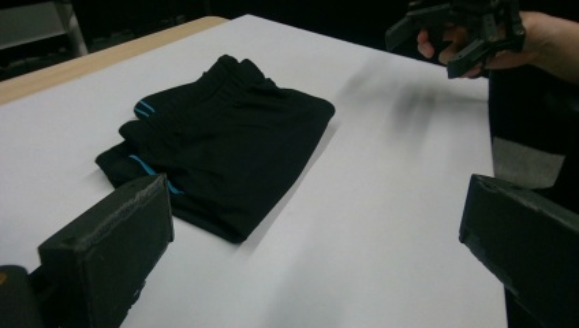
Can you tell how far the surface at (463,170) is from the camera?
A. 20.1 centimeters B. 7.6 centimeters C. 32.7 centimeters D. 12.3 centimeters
C. 32.7 centimeters
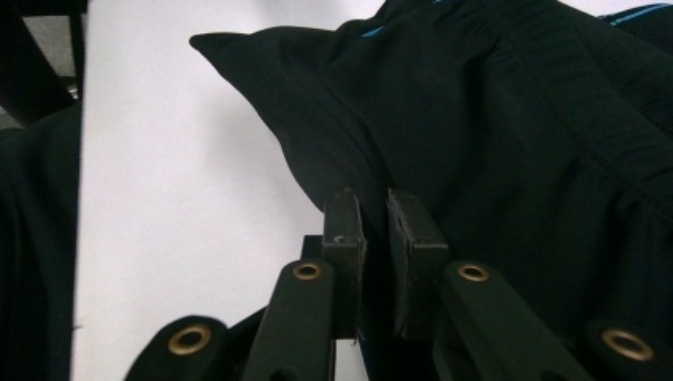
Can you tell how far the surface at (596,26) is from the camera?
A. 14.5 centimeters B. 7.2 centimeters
A. 14.5 centimeters
